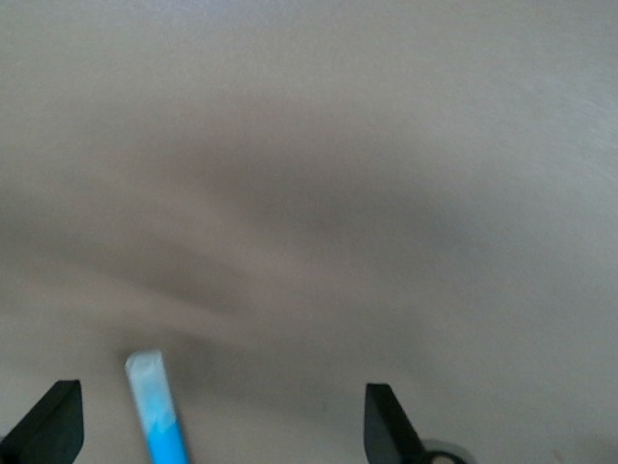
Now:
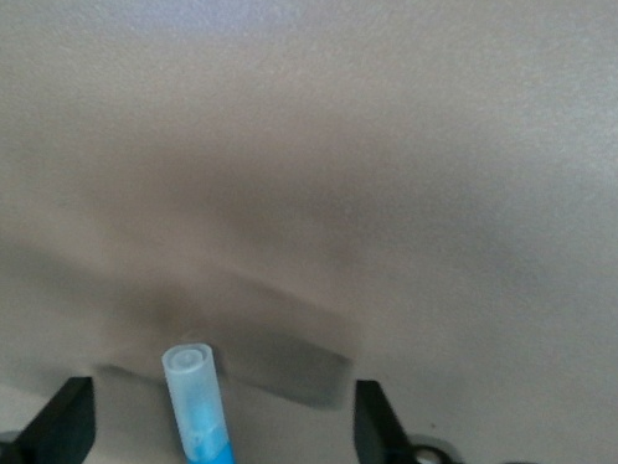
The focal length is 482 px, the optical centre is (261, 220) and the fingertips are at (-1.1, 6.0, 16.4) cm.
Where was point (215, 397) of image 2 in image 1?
[165, 391]
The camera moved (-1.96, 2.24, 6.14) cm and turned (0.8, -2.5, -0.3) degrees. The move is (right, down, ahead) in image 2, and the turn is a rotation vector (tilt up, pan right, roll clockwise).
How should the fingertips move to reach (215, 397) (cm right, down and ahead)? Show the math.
In image 1: (165, 391)
Lens distortion: small
With the camera's turn undone = (165, 391) rotated by (-0.8, 2.5, 0.3) degrees = (185, 397)
Disparity in x = 185 - 215 = -30 px
Pixels from centre = 185 - 261 = -76 px
Depth = (focal length × move right - pixels from centre × move ahead) / disparity = (482 × (-1.96) - (-76) × 6.14) / (-30) = (-944.72 - (-466.64)) / (-30) = -478.08 / (-30) = 15.9 cm
Right of the camera = (x - centre x) × depth / focal length = (215 - 261) × 15.9 / 482 = -1.5 cm
Down from the camera = (y - centre y) × depth / focal length = (397 - 220) × 15.9 / 482 = 5.8 cm
From the fingertips = (right, down, depth) - fingertips = (-1.5, 5.8, 15.9) - (-1.1, 6.0, 16.4) = (-0.4, -0.2, -0.5) cm
Is that point where the fingertips would close? yes
